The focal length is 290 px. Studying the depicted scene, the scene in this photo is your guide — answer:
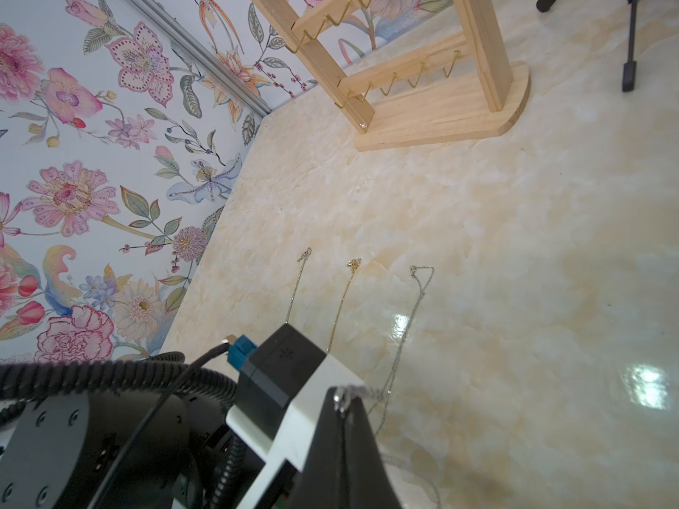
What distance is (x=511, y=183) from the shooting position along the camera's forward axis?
27.8cm

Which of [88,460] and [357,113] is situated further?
[357,113]

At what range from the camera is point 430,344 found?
27.5 centimetres

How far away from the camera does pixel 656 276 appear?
0.190 m

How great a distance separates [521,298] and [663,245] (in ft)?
0.302

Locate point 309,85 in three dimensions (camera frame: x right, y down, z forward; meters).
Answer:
(-0.082, -0.433, 0.766)

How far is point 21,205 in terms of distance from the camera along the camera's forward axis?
57.6 cm

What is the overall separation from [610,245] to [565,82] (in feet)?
0.559

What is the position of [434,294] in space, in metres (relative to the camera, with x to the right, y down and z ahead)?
(0.097, 0.037, 0.290)

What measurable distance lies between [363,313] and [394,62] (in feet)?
0.921

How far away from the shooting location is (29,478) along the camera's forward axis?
0.121m

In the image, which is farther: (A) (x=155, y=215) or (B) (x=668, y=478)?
(A) (x=155, y=215)

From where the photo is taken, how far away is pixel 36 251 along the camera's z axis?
0.595m

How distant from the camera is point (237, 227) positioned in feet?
2.251

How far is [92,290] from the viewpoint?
2.162ft

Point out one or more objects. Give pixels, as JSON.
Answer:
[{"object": "chain necklace", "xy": [412, 314]}]

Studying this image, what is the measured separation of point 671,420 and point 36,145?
96.6 cm

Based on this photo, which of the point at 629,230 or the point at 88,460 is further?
the point at 629,230
